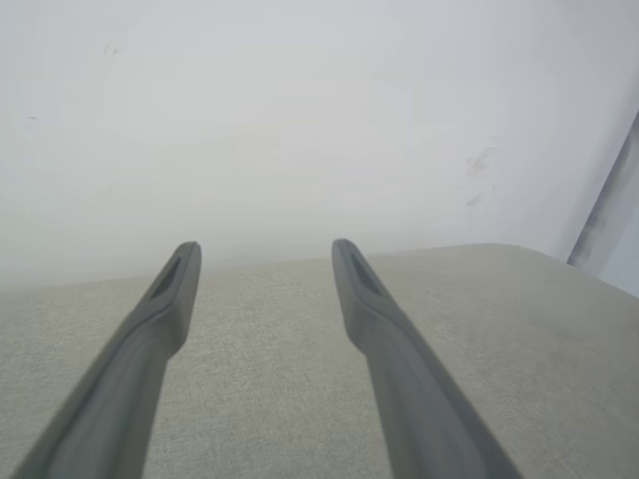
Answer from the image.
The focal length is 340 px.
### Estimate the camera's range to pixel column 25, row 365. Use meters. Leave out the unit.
0.232

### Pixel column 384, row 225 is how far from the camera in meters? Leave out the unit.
0.730

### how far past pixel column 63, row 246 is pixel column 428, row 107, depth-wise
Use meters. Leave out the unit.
0.186

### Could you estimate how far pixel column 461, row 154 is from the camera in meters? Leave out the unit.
0.741

